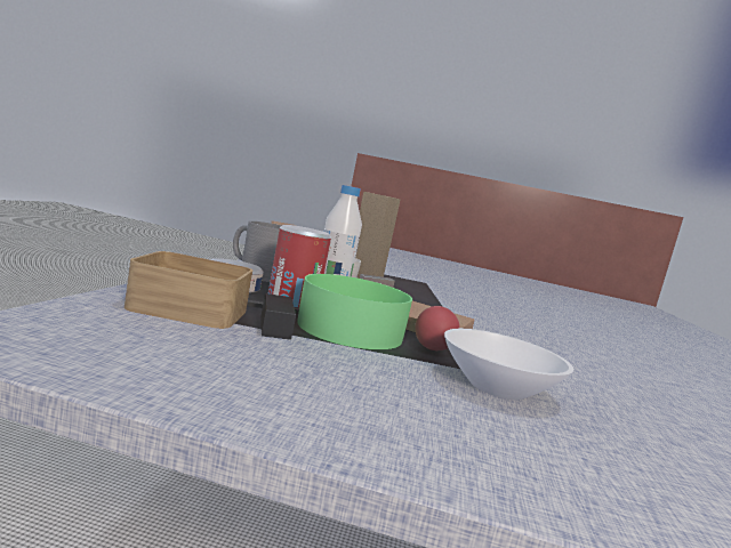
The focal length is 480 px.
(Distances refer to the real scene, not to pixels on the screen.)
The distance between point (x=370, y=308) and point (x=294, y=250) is 6.3 in.
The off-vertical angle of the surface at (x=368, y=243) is 0°.
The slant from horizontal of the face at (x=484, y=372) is 51°.
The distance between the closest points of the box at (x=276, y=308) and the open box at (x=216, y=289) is 0.8 in.
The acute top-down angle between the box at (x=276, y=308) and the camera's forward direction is 14°.
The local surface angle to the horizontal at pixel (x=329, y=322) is 89°.
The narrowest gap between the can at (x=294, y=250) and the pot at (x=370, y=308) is 0.4 in.
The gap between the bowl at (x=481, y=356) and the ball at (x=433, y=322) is 0.8 in.
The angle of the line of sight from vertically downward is 81°.
